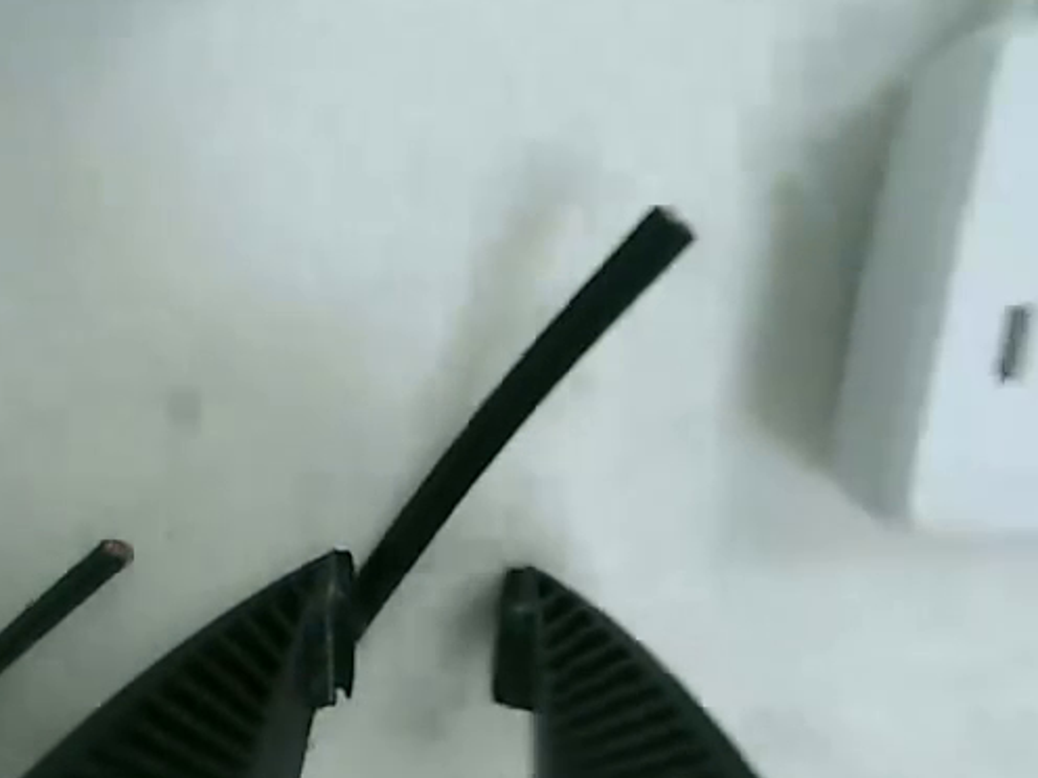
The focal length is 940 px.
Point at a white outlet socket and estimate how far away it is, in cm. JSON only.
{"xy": [967, 285], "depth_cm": 10.4}
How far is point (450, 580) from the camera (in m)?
0.14
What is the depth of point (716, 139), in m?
0.12
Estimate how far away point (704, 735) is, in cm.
9.8
